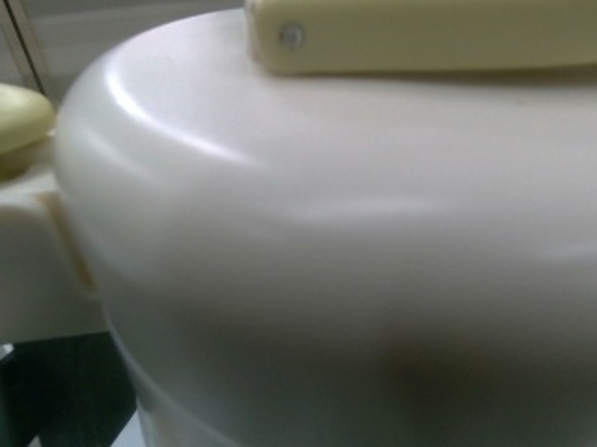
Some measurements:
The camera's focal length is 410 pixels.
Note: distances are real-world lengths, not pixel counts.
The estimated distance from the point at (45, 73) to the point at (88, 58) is 5 inches.
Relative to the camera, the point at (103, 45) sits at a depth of 48 inches.
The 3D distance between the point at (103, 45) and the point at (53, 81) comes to 7 inches.
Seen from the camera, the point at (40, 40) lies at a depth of 44 inches.
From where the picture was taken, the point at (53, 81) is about 46 inches away.
